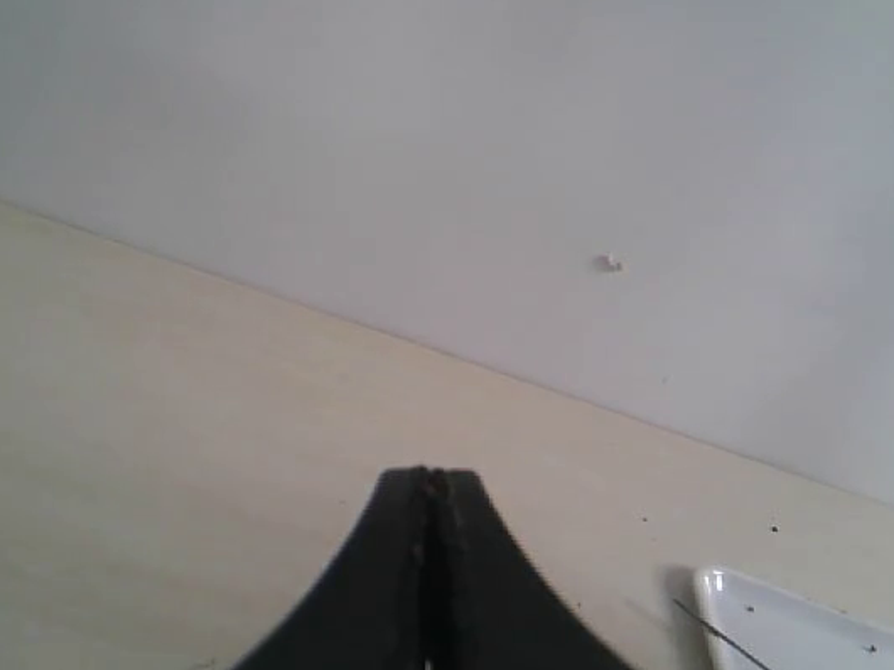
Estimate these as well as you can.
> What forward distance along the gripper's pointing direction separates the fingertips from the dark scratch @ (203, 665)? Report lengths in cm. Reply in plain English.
The axial distance from the jaws to the dark scratch @ (203, 665) is 17.8 cm.
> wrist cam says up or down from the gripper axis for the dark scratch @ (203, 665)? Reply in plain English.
To aim directly at the dark scratch @ (203, 665), the end effector must shift, in its own camera frame, down.
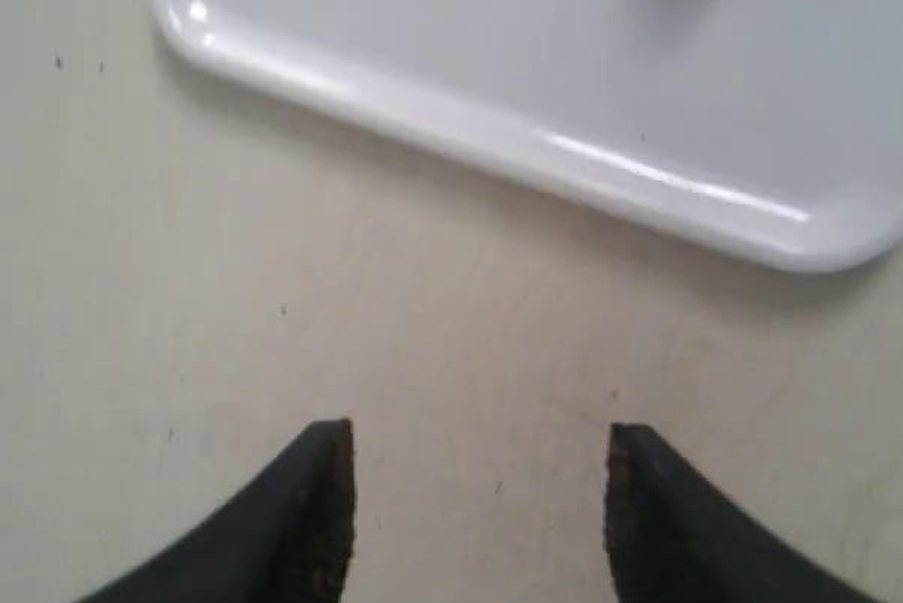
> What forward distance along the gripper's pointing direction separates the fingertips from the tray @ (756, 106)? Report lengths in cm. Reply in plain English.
The axial distance from the jaws to the tray is 12.3 cm.
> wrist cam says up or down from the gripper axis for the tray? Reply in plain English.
To aim directly at the tray, the end effector must shift, in its own camera frame, up.
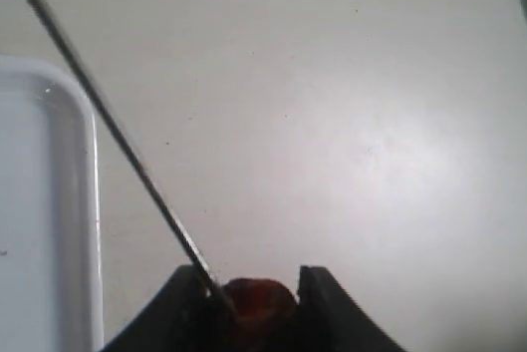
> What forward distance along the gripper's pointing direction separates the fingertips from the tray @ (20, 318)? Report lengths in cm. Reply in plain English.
The axial distance from the jaws to the tray @ (20, 318) is 9.2 cm.
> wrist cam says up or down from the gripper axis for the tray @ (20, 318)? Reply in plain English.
To aim directly at the tray @ (20, 318), the end effector must shift, in its own camera frame, down.
